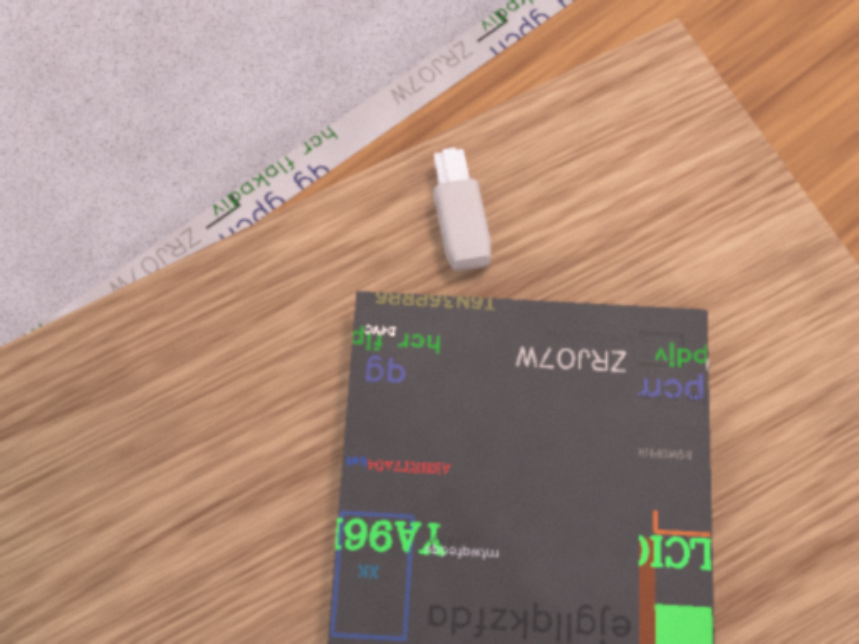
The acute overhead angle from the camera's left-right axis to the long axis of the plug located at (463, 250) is 80 degrees.
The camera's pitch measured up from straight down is 22 degrees.
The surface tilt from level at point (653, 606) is 0 degrees.
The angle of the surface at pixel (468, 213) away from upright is 89 degrees.
